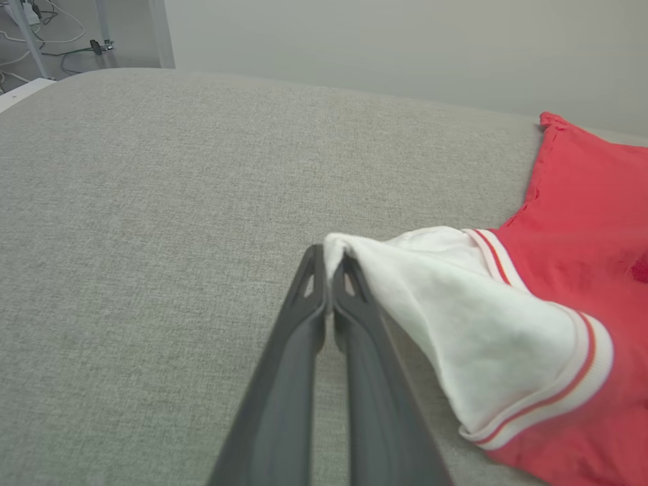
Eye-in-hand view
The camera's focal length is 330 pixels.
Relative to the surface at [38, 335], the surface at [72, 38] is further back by 1.182 meters.
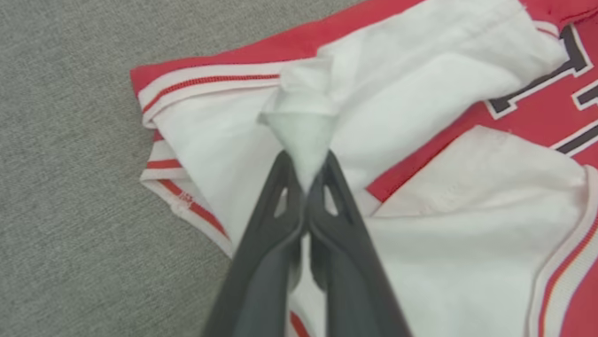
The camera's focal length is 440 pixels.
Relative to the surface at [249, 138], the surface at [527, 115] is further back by 0.028 meters.
